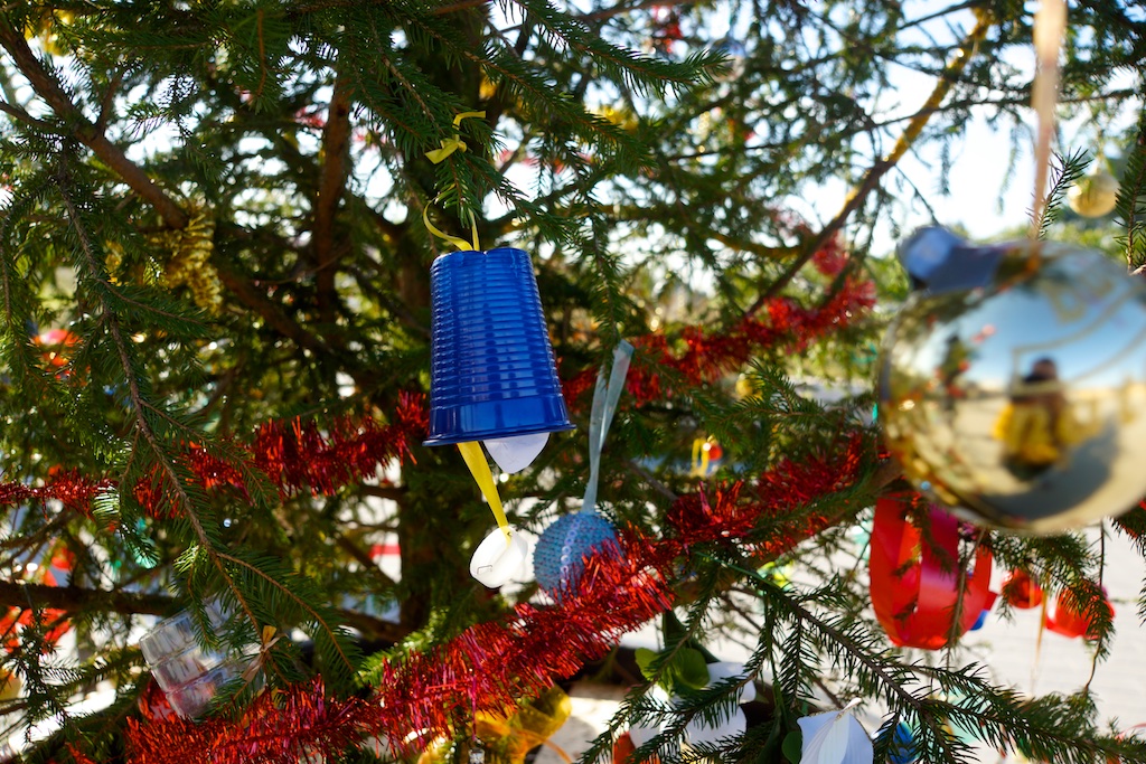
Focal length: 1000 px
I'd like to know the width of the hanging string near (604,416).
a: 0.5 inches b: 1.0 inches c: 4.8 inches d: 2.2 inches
a

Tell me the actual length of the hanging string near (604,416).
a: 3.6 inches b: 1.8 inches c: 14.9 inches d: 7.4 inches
a

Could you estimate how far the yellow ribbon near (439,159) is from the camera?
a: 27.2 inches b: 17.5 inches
b

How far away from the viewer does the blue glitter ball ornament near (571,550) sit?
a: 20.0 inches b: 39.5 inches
a

